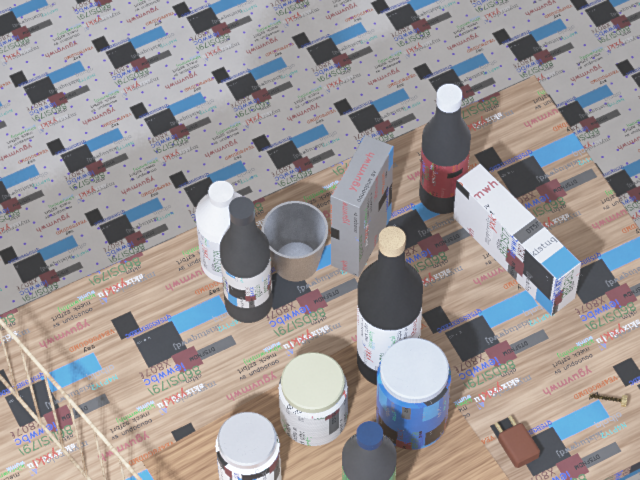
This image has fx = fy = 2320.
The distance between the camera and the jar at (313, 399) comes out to 2.71 metres.
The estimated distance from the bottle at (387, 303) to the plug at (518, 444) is 0.26 metres.
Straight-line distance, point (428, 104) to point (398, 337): 1.38 metres.
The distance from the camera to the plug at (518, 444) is 2.77 metres.
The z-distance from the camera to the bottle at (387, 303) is 2.66 metres.
